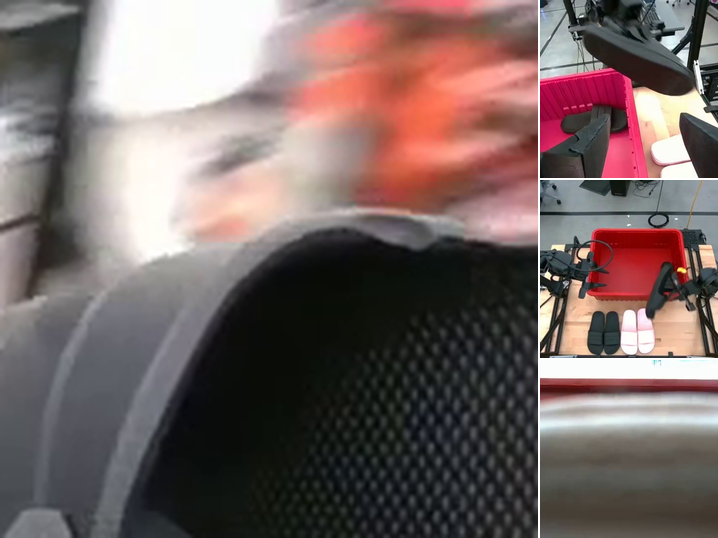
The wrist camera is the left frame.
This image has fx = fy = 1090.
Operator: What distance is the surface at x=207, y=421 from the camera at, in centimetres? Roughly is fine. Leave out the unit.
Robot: 14
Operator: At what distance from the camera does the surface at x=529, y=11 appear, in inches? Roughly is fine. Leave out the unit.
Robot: 97
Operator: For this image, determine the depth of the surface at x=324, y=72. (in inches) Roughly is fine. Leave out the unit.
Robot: 106
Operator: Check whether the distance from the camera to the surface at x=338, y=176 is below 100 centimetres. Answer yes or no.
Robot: No.
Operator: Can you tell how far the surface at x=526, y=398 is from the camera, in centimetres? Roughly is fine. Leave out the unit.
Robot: 14
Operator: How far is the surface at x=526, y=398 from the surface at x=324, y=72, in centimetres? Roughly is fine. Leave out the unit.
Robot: 259
